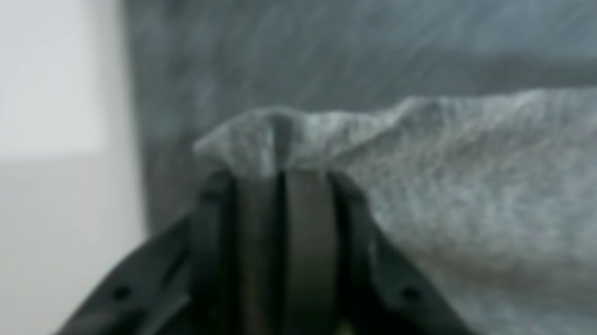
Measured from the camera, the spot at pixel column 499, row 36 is 7 inches away.
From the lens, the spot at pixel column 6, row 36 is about 6 inches away.
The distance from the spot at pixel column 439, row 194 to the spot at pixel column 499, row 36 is 2 inches.
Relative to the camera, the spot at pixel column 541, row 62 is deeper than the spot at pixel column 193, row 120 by 1 inch.
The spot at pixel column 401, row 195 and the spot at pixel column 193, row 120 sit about 2 inches from each other.
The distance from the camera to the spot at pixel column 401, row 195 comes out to 6 inches.
